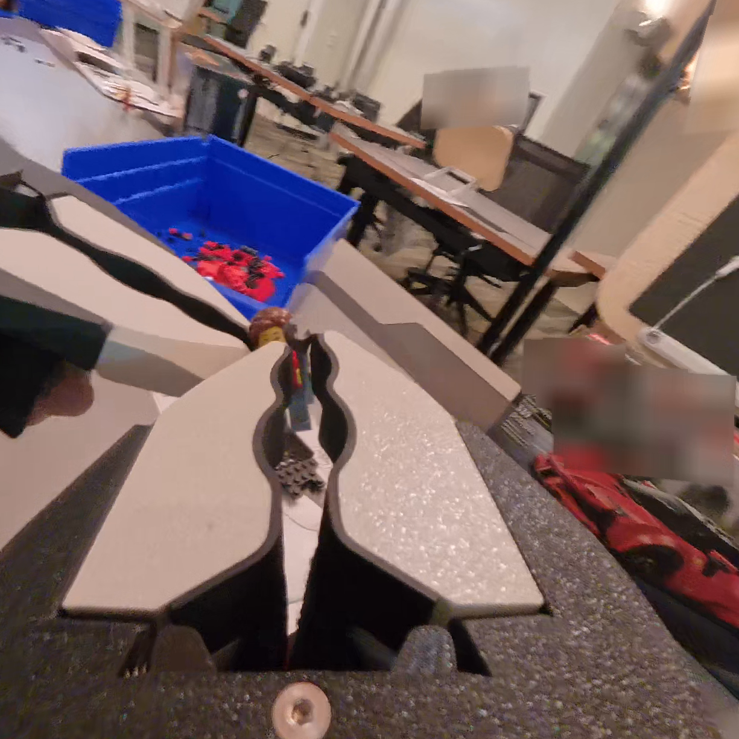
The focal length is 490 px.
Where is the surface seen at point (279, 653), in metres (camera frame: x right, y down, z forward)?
(-0.047, 0.142, 0.236)

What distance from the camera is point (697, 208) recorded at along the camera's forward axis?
1.606 feet

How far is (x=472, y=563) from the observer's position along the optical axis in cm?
7.1

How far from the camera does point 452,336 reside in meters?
0.718

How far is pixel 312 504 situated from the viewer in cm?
33.2

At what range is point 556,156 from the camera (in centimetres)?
273.9

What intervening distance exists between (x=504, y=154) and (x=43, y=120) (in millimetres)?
1620

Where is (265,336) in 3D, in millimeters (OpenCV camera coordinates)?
(-33, -10, 144)

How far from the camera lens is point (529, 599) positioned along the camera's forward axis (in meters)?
0.067

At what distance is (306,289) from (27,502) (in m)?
0.369

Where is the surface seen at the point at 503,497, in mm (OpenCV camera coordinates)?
(21, 21, 82)

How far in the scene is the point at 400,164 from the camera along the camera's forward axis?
2211mm

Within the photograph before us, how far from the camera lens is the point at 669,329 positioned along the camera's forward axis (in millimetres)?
486

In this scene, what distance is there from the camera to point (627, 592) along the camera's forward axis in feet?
0.228
